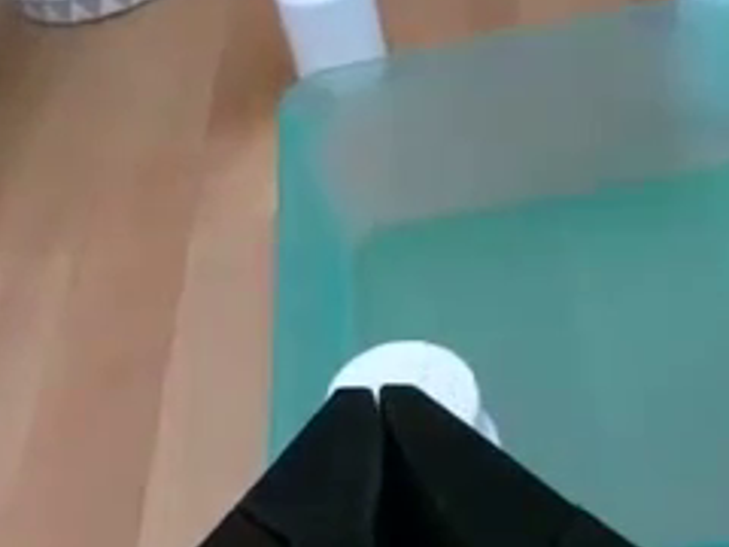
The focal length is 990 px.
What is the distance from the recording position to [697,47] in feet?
1.066

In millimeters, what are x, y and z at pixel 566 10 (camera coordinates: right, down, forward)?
(89, -117, 443)

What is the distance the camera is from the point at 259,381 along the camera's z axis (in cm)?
33.1

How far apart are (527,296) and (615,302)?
28 mm

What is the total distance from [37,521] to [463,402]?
0.527 ft

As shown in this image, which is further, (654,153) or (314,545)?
(654,153)

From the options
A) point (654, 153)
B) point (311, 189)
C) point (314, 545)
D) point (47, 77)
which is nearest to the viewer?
point (314, 545)

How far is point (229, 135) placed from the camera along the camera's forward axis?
1.418 ft

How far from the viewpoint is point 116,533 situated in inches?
11.74

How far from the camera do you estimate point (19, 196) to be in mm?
435

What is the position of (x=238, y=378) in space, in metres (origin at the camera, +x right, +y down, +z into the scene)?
(-0.043, 0.036, 0.333)

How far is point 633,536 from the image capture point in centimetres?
26.6

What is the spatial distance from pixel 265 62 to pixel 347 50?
6.8 centimetres

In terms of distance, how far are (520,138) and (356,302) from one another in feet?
0.263

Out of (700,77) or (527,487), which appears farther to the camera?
(700,77)

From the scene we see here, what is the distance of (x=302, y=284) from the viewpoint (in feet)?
0.934

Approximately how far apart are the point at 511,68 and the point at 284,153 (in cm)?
8.0

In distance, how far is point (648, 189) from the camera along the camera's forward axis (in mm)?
354

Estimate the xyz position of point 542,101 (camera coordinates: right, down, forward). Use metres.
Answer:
(0.059, -0.058, 0.335)

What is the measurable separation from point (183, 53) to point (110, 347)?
0.191 meters

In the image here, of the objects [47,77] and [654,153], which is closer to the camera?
[654,153]

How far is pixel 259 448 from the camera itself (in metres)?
0.311

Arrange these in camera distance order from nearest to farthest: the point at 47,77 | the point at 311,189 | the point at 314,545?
the point at 314,545
the point at 311,189
the point at 47,77
